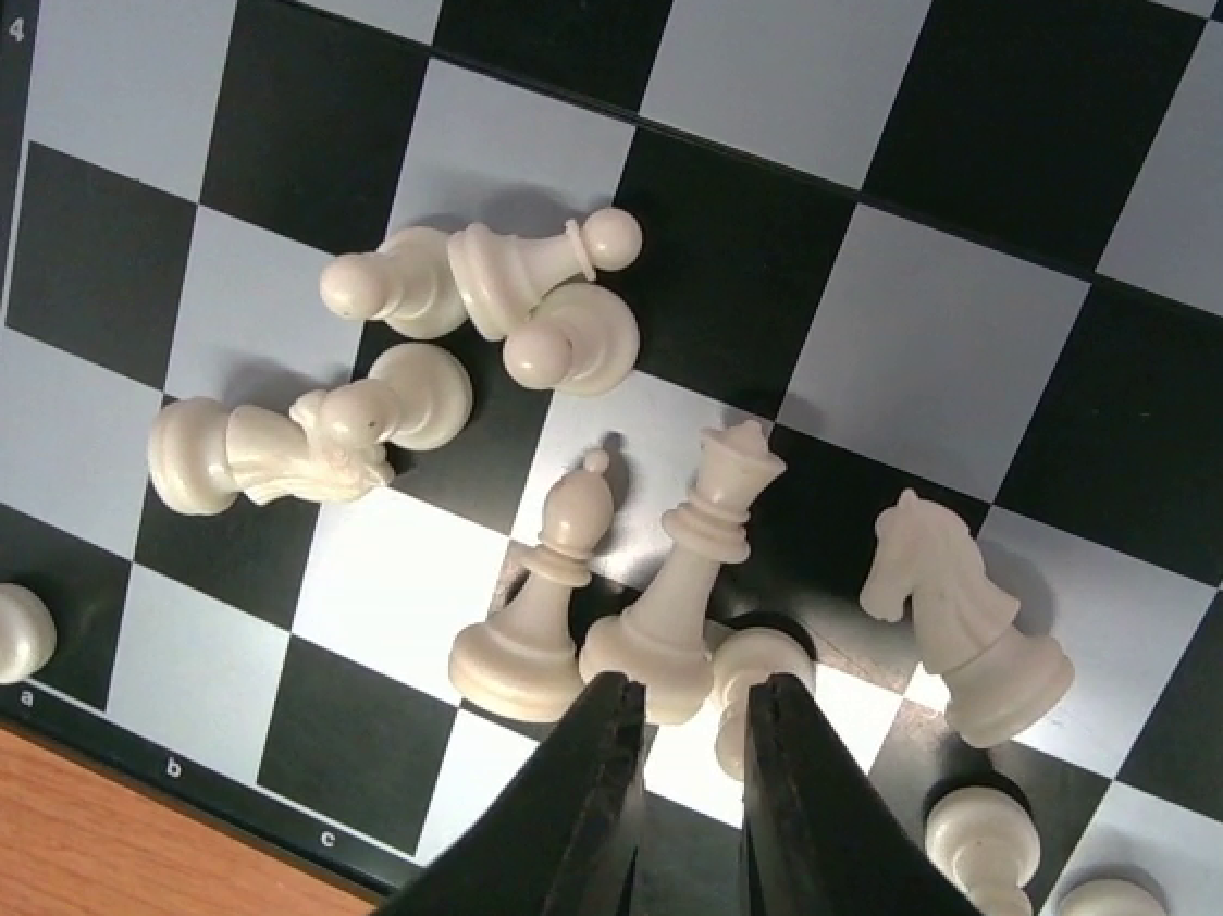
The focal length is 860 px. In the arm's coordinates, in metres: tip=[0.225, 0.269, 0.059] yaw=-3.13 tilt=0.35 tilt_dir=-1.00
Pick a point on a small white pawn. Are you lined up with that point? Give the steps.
Small white pawn: at (758, 651)
Spot straight below the gripper: (745, 601)
Gap right in the image ~ 0.002 m
Gap up in the image ~ -0.006 m
Image right, in the arm's axes = (cos(yaw), sin(yaw)) = (cos(-3.13), sin(-3.13)) = (-1.000, -0.012)
Image up, in the arm's axes = (-sin(yaw), cos(yaw)) = (0.012, -1.000)
Move = gap right * image right + gap up * image up = 0.002 * (-1.000, -0.012) + (-0.006) * (0.012, -1.000) = (-0.002, 0.006) m
Target = tip + move = (0.225, 0.269) + (-0.002, 0.006) = (0.223, 0.275) m
Distance to move = sqrt((-0.002)**2 + 0.006**2) = 0.006 m
Lined up (within 0.02 m)? 0.006 < 0.02, so yes
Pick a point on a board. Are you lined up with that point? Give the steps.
Board: at (1004, 192)
Spot straight below the gripper: (745, 601)
Gap right in the image ~ 0.033 m
Gap up in the image ~ 0.058 m
Image right, in the arm's axes = (cos(yaw), sin(yaw)) = (cos(-3.13), sin(-3.13)) = (-1.000, -0.012)
Image up, in the arm's axes = (-sin(yaw), cos(yaw)) = (0.012, -1.000)
Move = gap right * image right + gap up * image up = 0.033 * (-1.000, -0.012) + 0.058 * (0.012, -1.000) = (-0.032, -0.058) m
Target = tip + move = (0.225, 0.269) + (-0.032, -0.058) = (0.193, 0.211) m
Distance to move = sqrt((-0.032)**2 + (-0.058)**2) = 0.066 m
Lined up (within 0.02 m)? 0.066 >= 0.02, so no
